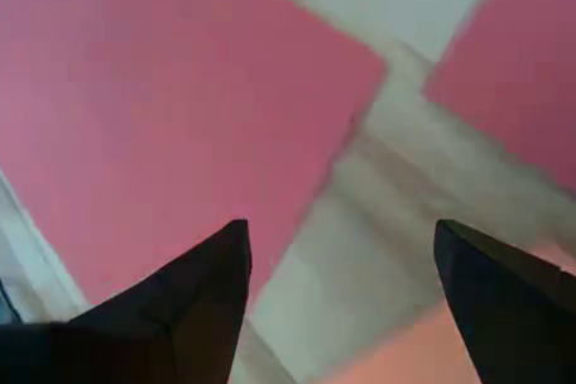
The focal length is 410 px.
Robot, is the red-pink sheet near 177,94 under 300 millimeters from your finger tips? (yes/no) Yes
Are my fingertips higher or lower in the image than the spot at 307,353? Higher
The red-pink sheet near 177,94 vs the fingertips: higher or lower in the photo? Higher
